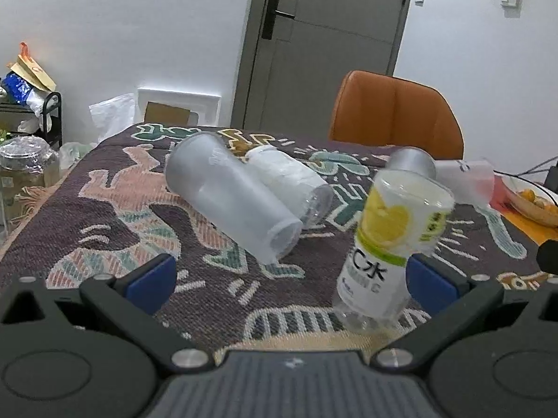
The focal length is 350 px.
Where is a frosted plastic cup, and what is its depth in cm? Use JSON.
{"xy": [201, 172], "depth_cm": 34.8}
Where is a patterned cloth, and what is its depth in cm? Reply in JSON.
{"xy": [112, 214], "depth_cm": 33.6}
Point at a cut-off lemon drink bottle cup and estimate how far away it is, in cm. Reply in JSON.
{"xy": [407, 208], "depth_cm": 21.5}
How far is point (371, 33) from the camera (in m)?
1.81
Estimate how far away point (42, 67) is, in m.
1.47
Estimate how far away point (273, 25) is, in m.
1.69
